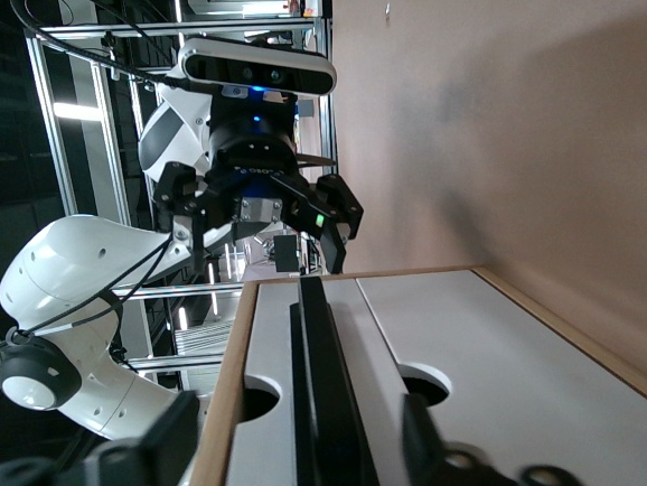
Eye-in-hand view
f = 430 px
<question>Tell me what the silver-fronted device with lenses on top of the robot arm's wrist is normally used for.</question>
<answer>It looks like a camera, normally used to let the robot see its surroundings.</answer>
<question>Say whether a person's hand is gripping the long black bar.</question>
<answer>No, no hand is gripping it.</answer>
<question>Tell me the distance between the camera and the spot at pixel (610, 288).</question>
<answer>21.5 cm</answer>
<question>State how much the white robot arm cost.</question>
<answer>The photo can't show what the robot arm cost.</answer>
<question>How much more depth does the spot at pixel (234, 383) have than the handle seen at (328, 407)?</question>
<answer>4.8 cm</answer>
